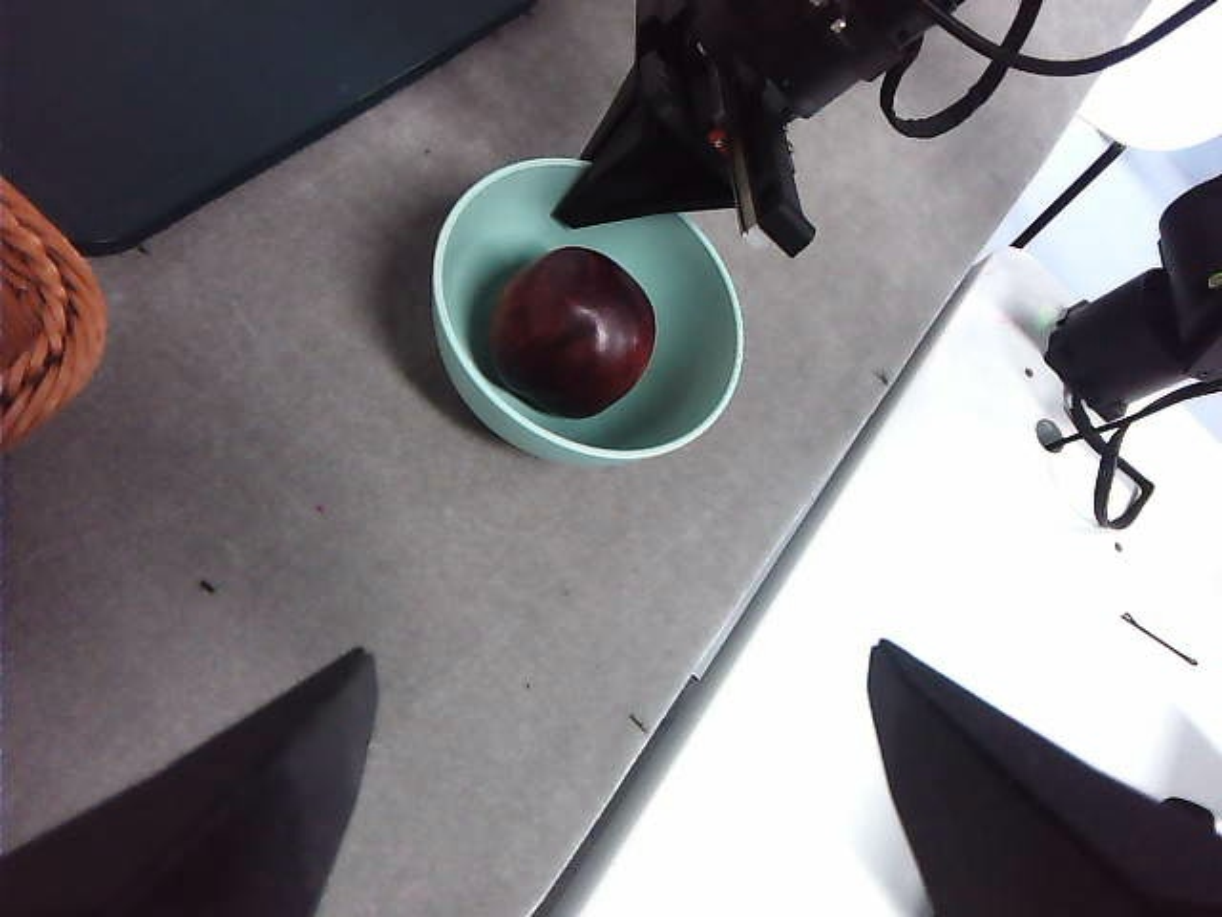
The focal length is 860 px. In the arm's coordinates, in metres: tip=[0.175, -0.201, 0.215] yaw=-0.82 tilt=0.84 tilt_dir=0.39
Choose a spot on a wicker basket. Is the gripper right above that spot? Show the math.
Wicker basket: at (52, 306)
Where the gripper would land: (416, 771)
Error right in the picture ≈ -0.117 m
Error up in the picture ≈ 0.109 m
Picture right, in the arm's axes = (cos(yaw), sin(yaw)) = (cos(-0.82), sin(-0.82)) = (0.682, -0.731)
Picture up, in the arm's axes = (-sin(yaw), cos(yaw)) = (0.731, 0.682)
Move = error right × picture right + error up × picture up = -0.117 × (0.682, -0.731) + 0.109 × (0.731, 0.682) = (0.000, 0.160) m
New position = tip + move = (0.175, -0.201) + (0.000, 0.160) = (0.175, -0.041) m
Distance to move = √(0.000² + 0.160²) = 0.160 m
Lined up (within 0.02 m)? 0.160 ≥ 0.02, so no
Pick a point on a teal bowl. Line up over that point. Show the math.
Teal bowl: at (499, 228)
Where the gripper would land: (416, 771)
Error right in the picture ≈ 0.007 m
Error up in the picture ≈ 0.195 m
Picture right, in the arm's axes = (cos(yaw), sin(yaw)) = (cos(-0.82), sin(-0.82)) = (0.682, -0.731)
Picture up, in the arm's axes = (-sin(yaw), cos(yaw)) = (0.731, 0.682)
Move = error right × picture right + error up × picture up = 0.007 × (0.682, -0.731) + 0.195 × (0.731, 0.682) = (0.147, 0.128) m
New position = tip + move = (0.175, -0.201) + (0.147, 0.128) = (0.322, -0.073) m
Distance to move = √(0.147² + 0.128²) = 0.195 m
Already lined up (within 0.02 m)? 0.195 ≥ 0.02, so no
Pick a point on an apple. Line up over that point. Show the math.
Apple: at (575, 325)
Where the gripper would land: (416, 771)
Error right in the picture ≈ 0.032 m
Error up in the picture ≈ 0.143 m
Picture right, in the arm's axes = (cos(yaw), sin(yaw)) = (cos(-0.82), sin(-0.82)) = (0.682, -0.731)
Picture up, in the arm's axes = (-sin(yaw), cos(yaw)) = (0.731, 0.682)
Move = error right × picture right + error up × picture up = 0.032 × (0.682, -0.731) + 0.143 × (0.731, 0.682) = (0.126, 0.074) m
New position = tip + move = (0.175, -0.201) + (0.126, 0.074) = (0.301, -0.127) m
Distance to move = √(0.126² + 0.074²) = 0.146 m
Already lined up (within 0.02 m)? 0.146 ≥ 0.02, so no
